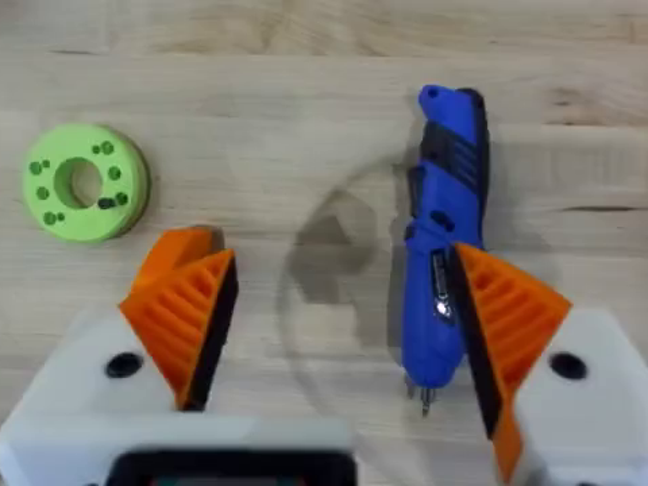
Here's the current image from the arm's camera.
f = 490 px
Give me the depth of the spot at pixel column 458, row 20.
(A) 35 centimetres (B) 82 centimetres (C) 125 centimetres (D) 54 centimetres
A
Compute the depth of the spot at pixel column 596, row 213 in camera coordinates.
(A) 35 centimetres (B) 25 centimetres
A
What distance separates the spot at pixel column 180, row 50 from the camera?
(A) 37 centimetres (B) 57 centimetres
A
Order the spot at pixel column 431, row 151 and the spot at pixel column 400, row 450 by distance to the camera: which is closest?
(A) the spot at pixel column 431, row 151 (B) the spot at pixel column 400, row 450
A
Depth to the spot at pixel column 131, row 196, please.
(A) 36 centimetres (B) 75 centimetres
A
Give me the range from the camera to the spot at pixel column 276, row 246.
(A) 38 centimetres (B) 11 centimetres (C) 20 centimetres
A
